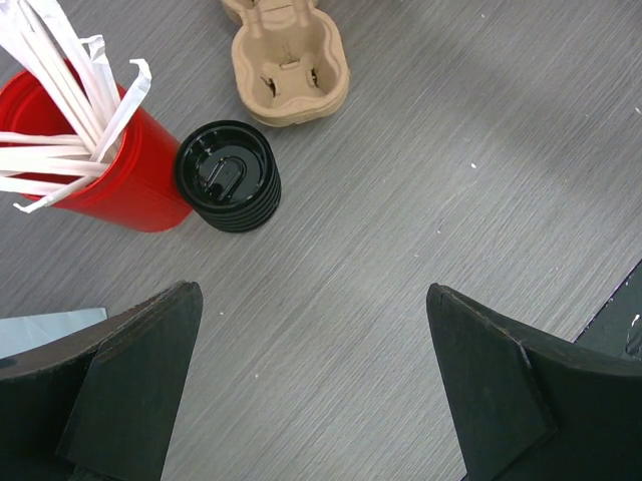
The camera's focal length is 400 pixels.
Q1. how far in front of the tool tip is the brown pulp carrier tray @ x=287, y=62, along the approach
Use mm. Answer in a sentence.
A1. It's 329 mm.

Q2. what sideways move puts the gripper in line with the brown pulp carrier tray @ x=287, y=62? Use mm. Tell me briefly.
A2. About 30 mm to the left.

